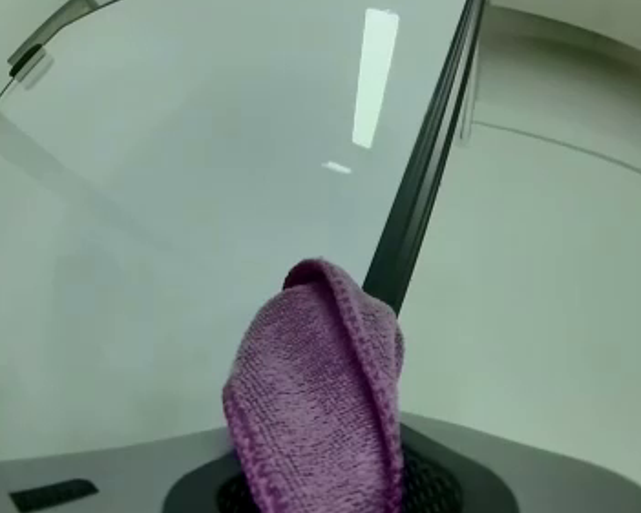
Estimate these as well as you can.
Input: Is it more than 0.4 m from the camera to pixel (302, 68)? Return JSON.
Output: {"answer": false}
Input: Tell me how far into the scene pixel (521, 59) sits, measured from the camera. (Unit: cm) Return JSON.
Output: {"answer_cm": 99.5}
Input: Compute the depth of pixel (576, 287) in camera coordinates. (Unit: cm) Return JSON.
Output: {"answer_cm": 61.6}
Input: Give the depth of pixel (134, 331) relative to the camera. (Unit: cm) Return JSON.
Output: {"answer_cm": 15.6}
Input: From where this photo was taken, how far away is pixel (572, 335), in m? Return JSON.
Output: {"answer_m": 0.577}
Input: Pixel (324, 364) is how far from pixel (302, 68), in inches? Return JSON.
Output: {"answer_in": 8.8}
